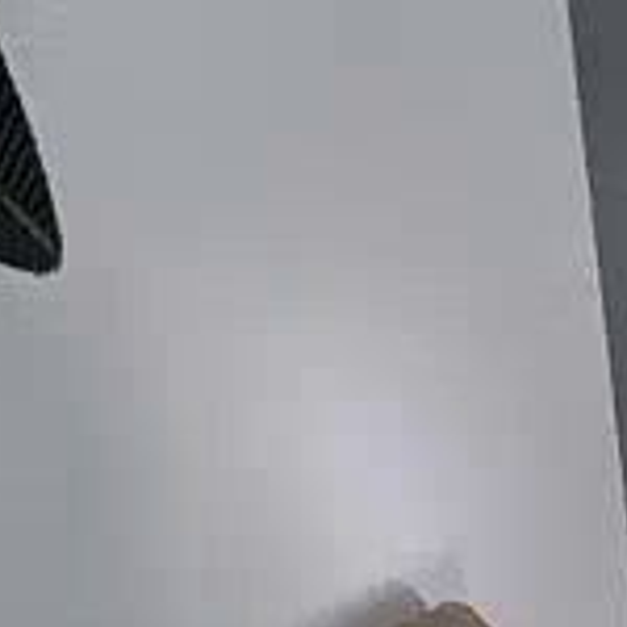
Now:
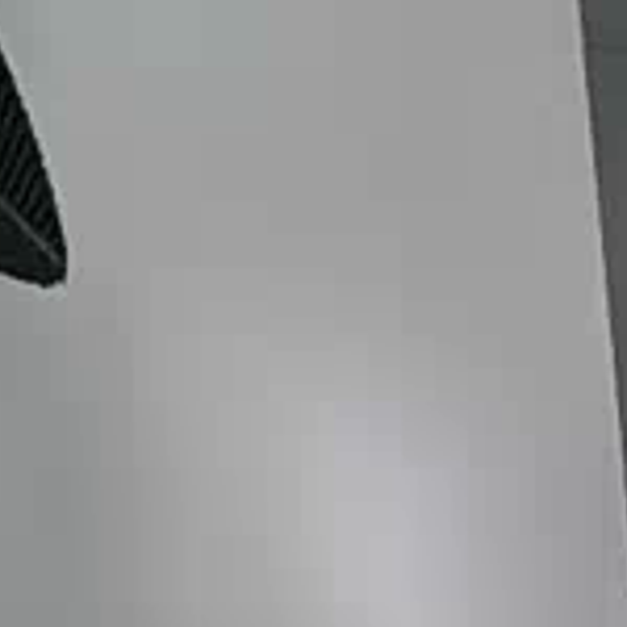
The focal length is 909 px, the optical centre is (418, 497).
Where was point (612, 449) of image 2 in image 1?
[598, 351]
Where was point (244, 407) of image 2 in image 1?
[216, 287]
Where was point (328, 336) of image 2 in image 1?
[301, 216]
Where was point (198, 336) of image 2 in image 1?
[165, 209]
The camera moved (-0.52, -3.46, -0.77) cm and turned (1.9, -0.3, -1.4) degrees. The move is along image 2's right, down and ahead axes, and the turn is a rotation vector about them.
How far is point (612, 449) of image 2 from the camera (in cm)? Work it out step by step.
Same point in image 1: (598, 351)
Lens distortion: small
With the camera's turn undone = (598, 351) rotated by (-1.9, 0.3, 1.4) degrees = (605, 386)
Disparity in y = 386 - 449 = -63 px
Pixels from centre = 386 - 497 = -111 px
Depth = (focal length * move down - pixels from centre * move ahead) / disparity = (909 * (-3.46) - (-111) * (-0.77)) / (-63) = (-3145.14 - 85.47) / (-63) = -3230.61 / (-63) = 51.3 cm
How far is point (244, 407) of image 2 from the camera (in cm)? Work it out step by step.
Same point in image 1: (216, 287)
Lens distortion: small
With the camera's turn undone = (216, 287) rotated by (-1.9, 0.3, 1.4) degrees = (227, 314)
Disparity in y = 314 - 407 = -93 px
Pixels from centre = 314 - 497 = -183 px
Depth = (focal length * move down - pixels from centre * move ahead) / disparity = (909 * (-3.46) - (-183) * (-0.77)) / (-93) = (-3145.14 - 140.91) / (-93) = -3286.05 / (-93) = 35.3 cm
